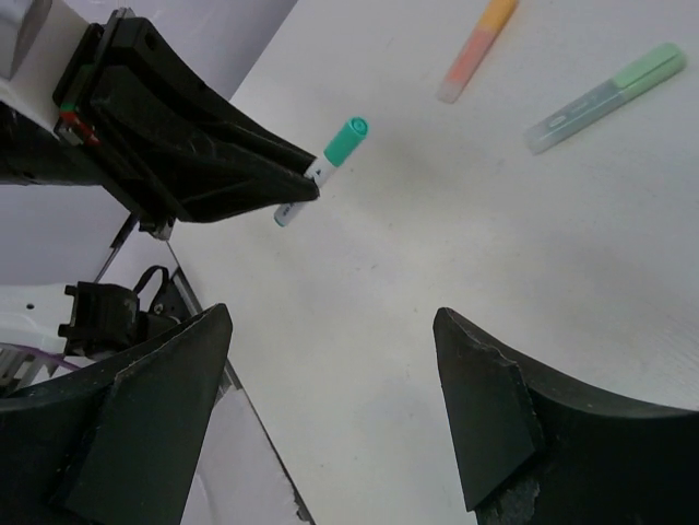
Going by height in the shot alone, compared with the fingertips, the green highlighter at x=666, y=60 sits higher.
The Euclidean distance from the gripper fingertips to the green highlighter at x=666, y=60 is 12.9 inches.
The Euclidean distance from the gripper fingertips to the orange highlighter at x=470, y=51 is 14.8 inches.
